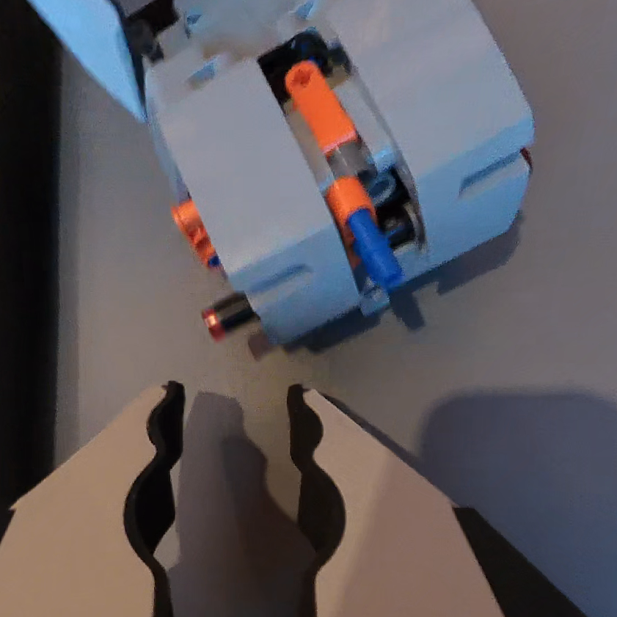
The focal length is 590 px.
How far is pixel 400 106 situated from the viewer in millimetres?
125

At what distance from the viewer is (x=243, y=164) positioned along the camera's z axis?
0.126m

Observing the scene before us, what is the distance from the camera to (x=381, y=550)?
81 millimetres

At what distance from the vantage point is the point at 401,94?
0.126 metres

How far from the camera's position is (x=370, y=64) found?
12.8 cm

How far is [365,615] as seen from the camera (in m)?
0.070

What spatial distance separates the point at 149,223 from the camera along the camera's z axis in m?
0.200

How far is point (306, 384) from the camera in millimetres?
160
